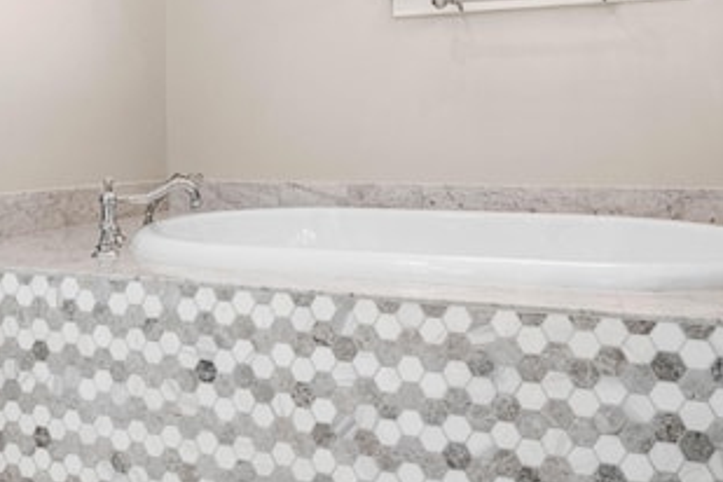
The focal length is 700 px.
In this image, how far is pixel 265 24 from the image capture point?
247cm

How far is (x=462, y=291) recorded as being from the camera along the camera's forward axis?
4.04 feet

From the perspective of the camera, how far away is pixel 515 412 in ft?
3.83

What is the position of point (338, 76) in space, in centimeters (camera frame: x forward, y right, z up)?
(241, -8, 58)

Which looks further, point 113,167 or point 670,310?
point 113,167

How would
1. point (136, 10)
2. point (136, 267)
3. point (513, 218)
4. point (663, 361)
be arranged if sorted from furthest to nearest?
point (136, 10) > point (513, 218) > point (136, 267) > point (663, 361)

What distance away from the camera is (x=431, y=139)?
2.32 metres

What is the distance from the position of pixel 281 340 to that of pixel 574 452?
0.53m

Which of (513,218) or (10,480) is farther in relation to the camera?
(513,218)

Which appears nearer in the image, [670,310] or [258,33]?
[670,310]

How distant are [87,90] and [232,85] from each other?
0.52 meters

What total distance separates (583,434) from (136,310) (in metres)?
0.85

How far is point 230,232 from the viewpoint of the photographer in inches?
84.1

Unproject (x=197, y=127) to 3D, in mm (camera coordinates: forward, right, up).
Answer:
(2613, -623, 437)

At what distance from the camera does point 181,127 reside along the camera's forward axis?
2.64m

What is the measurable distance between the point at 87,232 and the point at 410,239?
3.18ft

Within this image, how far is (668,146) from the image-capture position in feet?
6.91

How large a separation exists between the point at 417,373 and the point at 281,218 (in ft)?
3.59

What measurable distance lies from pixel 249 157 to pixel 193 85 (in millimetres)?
366

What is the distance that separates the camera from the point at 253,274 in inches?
54.3

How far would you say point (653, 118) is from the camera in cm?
211

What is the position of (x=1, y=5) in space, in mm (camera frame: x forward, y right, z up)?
(1930, -1033, 676)

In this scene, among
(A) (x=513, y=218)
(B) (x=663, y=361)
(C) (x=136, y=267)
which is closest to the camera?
(B) (x=663, y=361)
